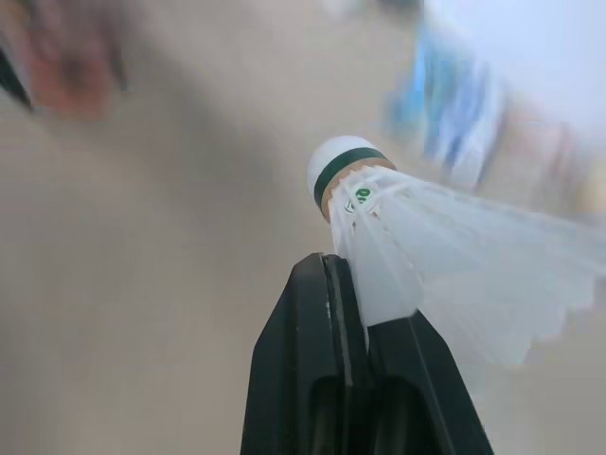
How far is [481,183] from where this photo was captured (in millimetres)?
441

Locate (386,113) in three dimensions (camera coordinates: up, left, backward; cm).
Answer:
(13.9, -9.8, -44.5)

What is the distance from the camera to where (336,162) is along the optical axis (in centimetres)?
11.3

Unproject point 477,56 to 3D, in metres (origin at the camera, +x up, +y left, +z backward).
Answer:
(0.266, -0.266, -0.566)

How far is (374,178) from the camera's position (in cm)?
10.3

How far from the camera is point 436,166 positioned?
421mm

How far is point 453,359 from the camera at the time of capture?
62 millimetres

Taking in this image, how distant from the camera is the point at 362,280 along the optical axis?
7.3 centimetres

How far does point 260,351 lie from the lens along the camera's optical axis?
0.063 meters

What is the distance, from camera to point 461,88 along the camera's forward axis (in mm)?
547

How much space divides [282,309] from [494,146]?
1.714 feet

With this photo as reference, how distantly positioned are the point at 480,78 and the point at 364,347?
24.85 inches

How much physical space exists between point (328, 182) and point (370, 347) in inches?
2.28

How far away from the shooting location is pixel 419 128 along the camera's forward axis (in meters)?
0.447

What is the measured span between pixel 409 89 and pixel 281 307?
1.608 feet

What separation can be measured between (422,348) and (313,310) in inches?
0.76

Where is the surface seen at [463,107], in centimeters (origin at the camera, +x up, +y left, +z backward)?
(16.7, -21.8, -50.8)

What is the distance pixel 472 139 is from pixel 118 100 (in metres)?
0.401
